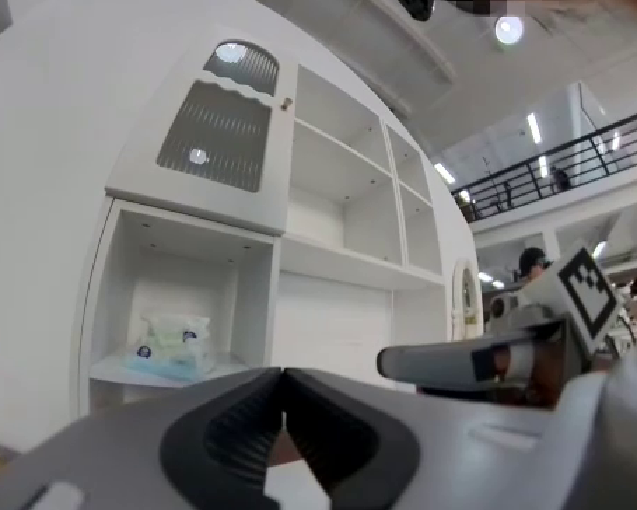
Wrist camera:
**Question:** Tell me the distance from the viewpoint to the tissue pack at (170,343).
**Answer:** Close to 24.0cm.

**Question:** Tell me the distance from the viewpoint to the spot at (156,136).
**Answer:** Close to 26.0cm.

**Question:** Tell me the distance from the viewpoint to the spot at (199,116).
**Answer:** Close to 31.9cm.

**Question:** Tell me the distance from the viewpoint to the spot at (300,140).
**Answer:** Close to 54.6cm.

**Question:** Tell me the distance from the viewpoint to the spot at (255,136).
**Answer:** Close to 38.2cm.

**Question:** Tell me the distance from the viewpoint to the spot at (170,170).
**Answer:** Close to 26.6cm.

